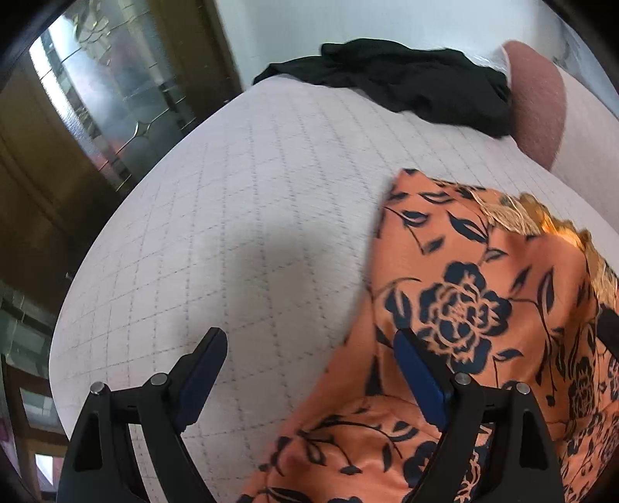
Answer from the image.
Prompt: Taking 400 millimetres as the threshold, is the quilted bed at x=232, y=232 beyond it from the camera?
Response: No

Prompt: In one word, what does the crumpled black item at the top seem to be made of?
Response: Fabric

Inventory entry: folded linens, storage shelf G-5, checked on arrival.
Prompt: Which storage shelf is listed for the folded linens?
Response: The folded linens are listed on shelf G-5.

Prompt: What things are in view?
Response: Patterned cloth, black cloth, quilted surface, glass-paned panels, gripper fingers

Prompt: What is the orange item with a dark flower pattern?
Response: A floral garment or cloth

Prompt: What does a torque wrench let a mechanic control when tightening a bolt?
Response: It lets the mechanic control how much twisting force is applied to the bolt.

